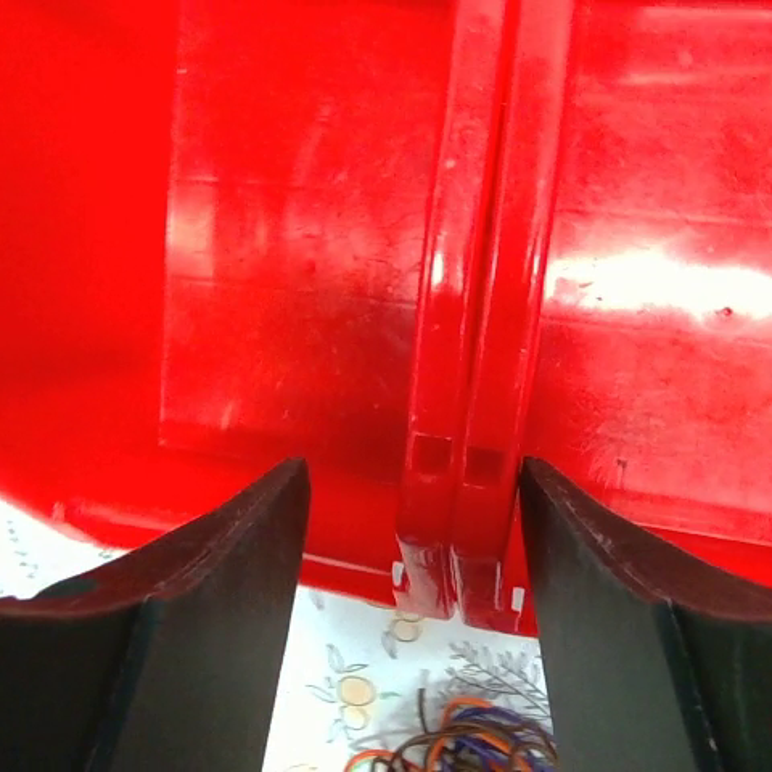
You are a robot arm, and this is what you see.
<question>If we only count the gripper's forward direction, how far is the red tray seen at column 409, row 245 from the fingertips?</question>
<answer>approximately 7.3 cm</answer>
